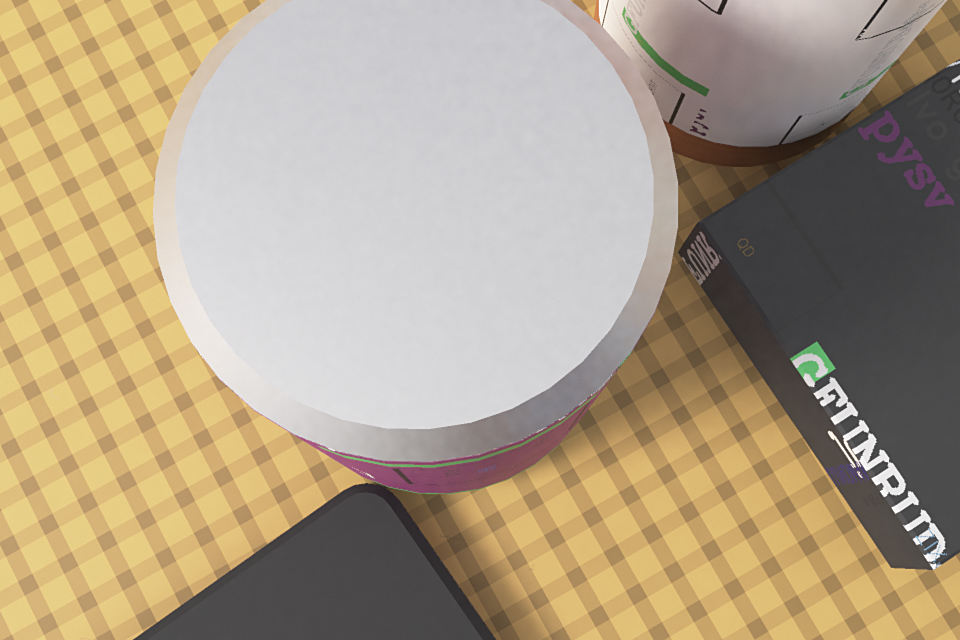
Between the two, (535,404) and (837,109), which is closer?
(535,404)

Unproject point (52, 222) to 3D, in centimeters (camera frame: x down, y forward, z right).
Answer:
(-2.2, 28.7, -9.7)

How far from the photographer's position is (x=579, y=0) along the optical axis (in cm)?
29.7

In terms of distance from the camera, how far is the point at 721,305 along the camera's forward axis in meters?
0.277

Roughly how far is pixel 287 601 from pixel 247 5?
0.449ft

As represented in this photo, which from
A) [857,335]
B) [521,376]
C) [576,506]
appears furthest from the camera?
[576,506]

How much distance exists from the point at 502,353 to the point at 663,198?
3.1 centimetres

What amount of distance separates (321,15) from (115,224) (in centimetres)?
12.5

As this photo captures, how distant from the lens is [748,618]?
271 mm

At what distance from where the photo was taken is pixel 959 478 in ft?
0.817

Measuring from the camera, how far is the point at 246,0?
0.973ft

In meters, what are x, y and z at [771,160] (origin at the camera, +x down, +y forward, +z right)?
(-0.036, 0.287, 0.066)

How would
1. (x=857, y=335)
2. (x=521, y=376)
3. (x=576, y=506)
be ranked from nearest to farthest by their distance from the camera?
(x=521, y=376), (x=857, y=335), (x=576, y=506)

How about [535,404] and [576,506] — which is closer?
[535,404]

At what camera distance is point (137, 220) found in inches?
11.31

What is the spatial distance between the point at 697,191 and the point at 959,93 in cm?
5.9

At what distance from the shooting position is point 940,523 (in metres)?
0.248

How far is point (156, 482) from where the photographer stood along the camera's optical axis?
277mm

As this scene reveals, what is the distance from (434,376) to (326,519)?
0.337 feet

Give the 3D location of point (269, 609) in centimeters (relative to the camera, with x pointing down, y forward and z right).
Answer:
(5.9, 26.0, -4.3)

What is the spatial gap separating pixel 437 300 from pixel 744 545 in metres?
0.131

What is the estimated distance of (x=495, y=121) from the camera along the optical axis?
0.176 meters
